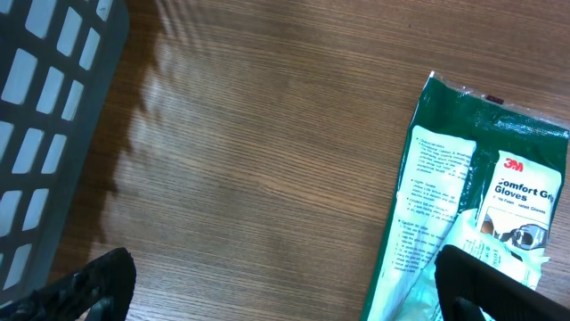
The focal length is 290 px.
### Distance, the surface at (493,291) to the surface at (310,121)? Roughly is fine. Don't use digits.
eight inches

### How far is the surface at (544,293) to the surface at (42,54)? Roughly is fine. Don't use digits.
sixteen inches

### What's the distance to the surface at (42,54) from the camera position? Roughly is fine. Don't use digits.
six inches

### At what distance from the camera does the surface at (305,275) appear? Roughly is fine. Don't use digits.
nine inches

